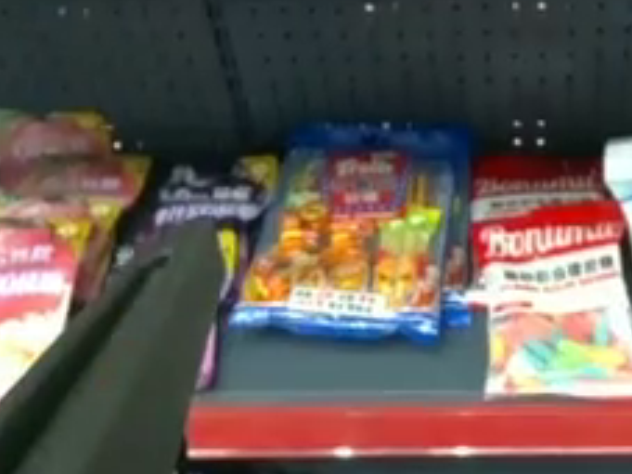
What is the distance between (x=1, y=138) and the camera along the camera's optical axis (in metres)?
0.926

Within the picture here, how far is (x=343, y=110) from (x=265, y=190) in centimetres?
10.3

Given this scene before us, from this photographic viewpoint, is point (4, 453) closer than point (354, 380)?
Yes

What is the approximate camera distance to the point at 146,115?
0.895m

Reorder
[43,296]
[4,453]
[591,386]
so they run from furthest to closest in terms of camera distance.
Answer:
[43,296] > [591,386] > [4,453]

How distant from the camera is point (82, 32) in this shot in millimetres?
846

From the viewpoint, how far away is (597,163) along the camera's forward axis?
80.7 centimetres

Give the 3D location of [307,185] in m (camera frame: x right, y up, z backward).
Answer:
(-0.004, 0.042, -0.795)

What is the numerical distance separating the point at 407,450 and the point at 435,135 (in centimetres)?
29.4

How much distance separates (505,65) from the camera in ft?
2.586

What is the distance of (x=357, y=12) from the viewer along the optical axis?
0.780m

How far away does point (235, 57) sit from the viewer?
0.831 m

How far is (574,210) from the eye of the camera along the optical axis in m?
0.710

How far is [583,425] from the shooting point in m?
0.638

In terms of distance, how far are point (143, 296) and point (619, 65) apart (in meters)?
0.729

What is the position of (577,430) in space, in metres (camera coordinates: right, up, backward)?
(0.190, -0.142, -0.640)

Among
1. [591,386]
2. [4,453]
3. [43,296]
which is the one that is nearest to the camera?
[4,453]

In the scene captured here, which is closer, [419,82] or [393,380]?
[393,380]

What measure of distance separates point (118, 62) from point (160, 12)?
69mm

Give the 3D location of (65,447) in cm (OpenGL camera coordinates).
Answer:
(-2.3, -2.0, -9.0)

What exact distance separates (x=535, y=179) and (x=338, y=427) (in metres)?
0.287

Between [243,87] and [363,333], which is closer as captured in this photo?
[363,333]

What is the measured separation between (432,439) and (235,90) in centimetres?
37.2
